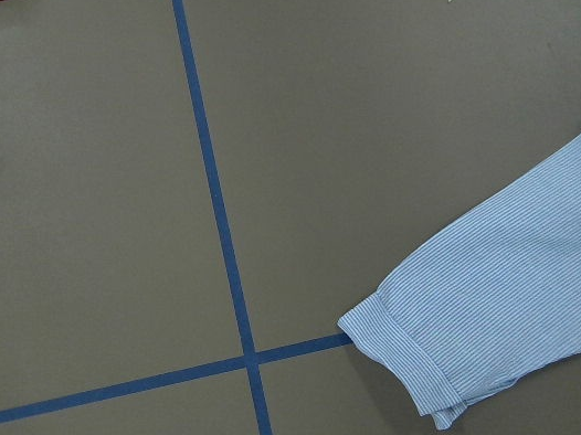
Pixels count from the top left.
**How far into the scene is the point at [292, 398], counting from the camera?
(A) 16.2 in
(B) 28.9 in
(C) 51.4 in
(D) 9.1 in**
A

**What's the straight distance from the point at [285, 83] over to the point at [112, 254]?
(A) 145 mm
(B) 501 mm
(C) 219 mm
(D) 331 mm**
C

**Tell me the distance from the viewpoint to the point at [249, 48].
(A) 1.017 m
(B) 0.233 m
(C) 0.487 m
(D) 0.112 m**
C

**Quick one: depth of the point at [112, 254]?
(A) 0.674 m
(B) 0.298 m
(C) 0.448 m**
C

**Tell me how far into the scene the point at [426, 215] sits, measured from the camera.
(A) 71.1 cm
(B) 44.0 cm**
B

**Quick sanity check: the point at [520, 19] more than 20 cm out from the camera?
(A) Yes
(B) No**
A

